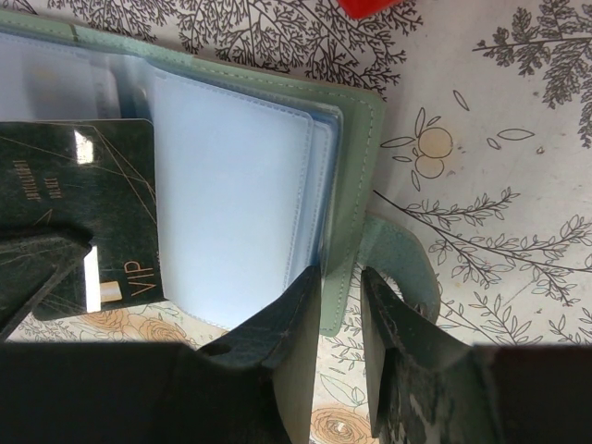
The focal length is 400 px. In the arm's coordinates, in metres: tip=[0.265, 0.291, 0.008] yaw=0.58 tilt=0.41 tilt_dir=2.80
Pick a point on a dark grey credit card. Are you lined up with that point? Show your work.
Dark grey credit card: at (57, 184)
Going straight down, the gripper lands at: (340, 275)
Error right in the picture ~ -0.090 m
Error up in the picture ~ 0.038 m
Picture right, in the arm's axes = (cos(yaw), sin(yaw)) = (cos(0.58), sin(0.58)) = (0.836, 0.548)
Picture up, in the arm's axes = (-sin(yaw), cos(yaw)) = (-0.548, 0.836)
Move = error right * picture right + error up * picture up = -0.090 * (0.836, 0.548) + 0.038 * (-0.548, 0.836) = (-0.096, -0.018) m
Goal = tip + move = (0.265, 0.291) + (-0.096, -0.018) = (0.169, 0.273) m
Length of the move = sqrt((-0.096)**2 + (-0.018)**2) = 0.098 m
Lined up (within 0.02 m)? 0.098 >= 0.02, so no
